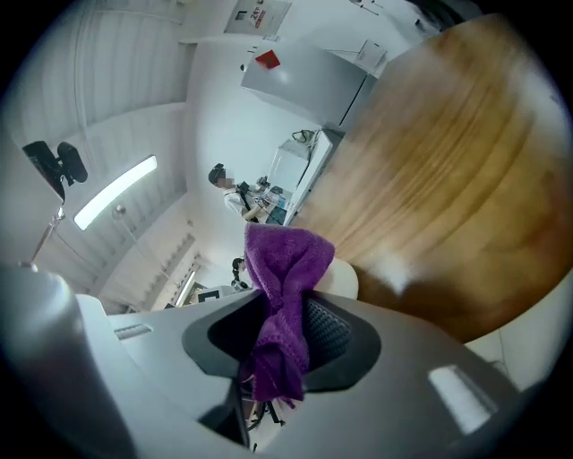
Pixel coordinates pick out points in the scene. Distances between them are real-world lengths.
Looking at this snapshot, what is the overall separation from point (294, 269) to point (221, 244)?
3602mm

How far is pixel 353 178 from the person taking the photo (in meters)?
0.270

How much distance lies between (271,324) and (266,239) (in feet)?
0.211

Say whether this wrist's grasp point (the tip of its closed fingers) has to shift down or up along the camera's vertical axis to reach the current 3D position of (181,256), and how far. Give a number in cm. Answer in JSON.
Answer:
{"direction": "down", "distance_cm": 75.2}

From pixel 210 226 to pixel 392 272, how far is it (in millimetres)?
3356

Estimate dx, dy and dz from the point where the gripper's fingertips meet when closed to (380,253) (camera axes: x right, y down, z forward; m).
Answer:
(0.116, -0.022, 0.030)

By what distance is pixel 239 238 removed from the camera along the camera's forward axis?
2.939 m

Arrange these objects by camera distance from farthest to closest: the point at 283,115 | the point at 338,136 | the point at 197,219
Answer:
1. the point at 197,219
2. the point at 283,115
3. the point at 338,136

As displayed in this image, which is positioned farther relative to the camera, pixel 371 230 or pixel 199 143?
pixel 199 143

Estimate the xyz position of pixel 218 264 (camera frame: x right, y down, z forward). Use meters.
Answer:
(-2.199, 1.225, 4.027)

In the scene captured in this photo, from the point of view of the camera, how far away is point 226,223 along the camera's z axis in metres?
2.724

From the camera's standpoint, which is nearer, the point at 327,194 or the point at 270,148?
the point at 327,194

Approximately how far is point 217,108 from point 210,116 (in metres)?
0.156

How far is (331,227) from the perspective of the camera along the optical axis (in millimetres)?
287

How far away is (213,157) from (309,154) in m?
1.598

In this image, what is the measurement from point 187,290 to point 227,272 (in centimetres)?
144.0

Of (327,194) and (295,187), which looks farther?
(295,187)

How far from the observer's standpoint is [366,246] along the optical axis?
6.42 inches

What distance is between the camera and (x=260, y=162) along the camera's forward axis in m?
1.783

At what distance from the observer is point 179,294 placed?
322.5cm

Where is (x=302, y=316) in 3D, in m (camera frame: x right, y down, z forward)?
(0.012, 0.067, 0.090)

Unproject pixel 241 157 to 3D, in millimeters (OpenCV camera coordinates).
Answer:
(-643, -993, 1774)

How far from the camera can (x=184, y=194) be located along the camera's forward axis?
233.2 cm

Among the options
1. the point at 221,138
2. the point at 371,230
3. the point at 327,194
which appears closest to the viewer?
the point at 371,230

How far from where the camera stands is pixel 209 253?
3758mm

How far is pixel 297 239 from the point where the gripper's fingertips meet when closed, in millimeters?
45

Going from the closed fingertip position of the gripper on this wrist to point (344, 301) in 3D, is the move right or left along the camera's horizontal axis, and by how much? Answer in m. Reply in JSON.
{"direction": "right", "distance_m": 0.044}
